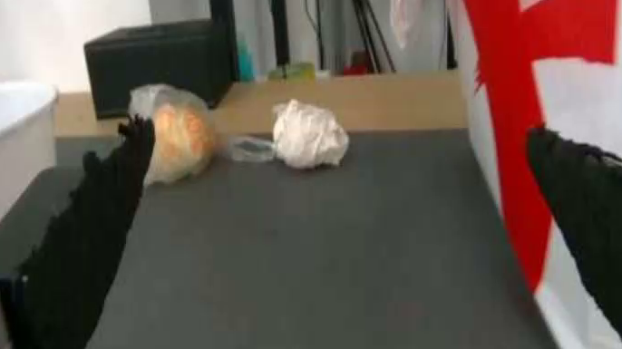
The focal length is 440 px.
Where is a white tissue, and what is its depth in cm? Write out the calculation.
Position in the image: (310, 138)
Edge pixels: (273, 134), (345, 134)
Size in pixels = 345 - 273 = 72 px
Actual size: about 8.0 cm
Distance from the camera = focal length * actual size / size in pixels = 440 * 8.0 / 72 = 48.9 cm
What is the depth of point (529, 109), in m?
0.244
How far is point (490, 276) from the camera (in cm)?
32.9
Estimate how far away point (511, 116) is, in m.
0.260
